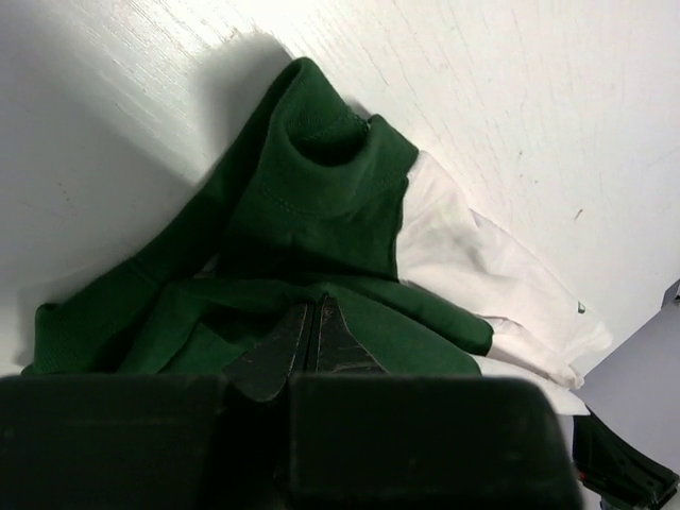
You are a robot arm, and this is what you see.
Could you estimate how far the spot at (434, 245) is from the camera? 9.2 inches
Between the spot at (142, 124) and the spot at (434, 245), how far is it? 6.3 inches
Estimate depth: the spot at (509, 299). 13.3 inches
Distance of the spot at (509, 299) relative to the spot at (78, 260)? 12.0 inches
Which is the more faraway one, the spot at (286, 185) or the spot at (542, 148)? the spot at (542, 148)
